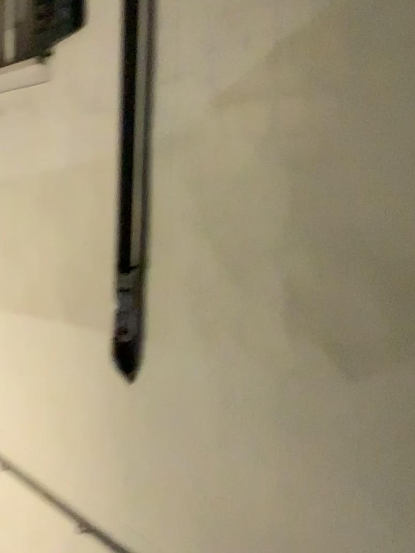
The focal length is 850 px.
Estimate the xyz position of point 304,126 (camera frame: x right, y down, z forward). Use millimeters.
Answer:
(387, -598, 3349)

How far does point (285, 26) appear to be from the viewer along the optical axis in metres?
3.43

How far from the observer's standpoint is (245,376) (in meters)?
3.73

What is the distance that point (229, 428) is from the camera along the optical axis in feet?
12.6

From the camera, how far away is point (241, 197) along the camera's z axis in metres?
3.75

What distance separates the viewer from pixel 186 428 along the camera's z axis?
13.8ft

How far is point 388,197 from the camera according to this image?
296 centimetres

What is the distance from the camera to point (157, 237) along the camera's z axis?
446 cm

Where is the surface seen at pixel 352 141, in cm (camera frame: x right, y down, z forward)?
(53, -50, 311)

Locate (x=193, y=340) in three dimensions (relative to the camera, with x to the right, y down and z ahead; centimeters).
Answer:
(-7, 31, 413)

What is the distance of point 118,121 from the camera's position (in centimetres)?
486

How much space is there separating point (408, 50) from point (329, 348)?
1136 millimetres

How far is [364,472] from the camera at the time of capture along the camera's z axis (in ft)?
10.1
